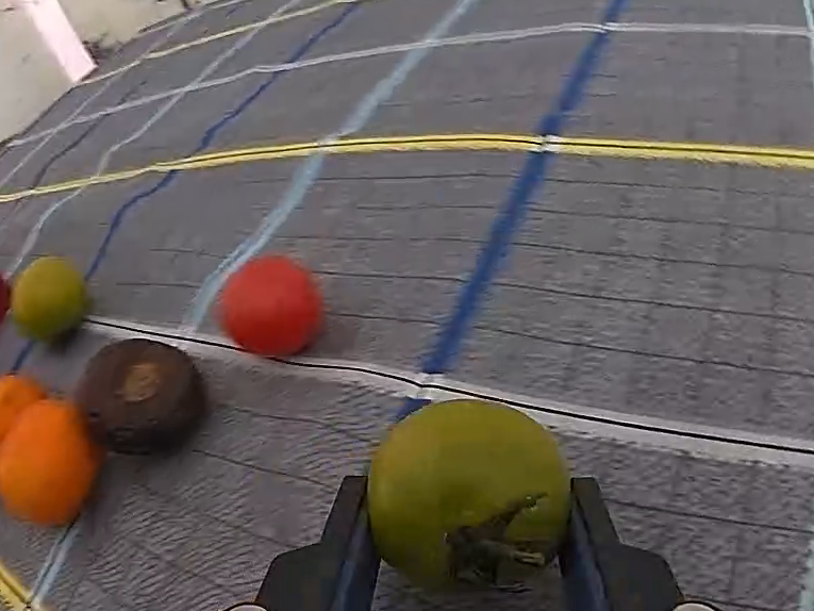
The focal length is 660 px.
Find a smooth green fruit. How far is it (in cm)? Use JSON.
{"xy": [469, 493], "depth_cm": 10.2}
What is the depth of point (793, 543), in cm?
11.4
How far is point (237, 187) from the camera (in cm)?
28.1
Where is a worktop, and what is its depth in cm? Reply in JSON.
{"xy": [794, 289], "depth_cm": 15.6}
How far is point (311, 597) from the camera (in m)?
0.083
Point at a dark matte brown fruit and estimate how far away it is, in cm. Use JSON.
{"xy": [142, 395], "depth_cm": 17.1}
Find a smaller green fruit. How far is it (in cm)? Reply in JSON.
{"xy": [49, 296], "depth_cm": 22.7}
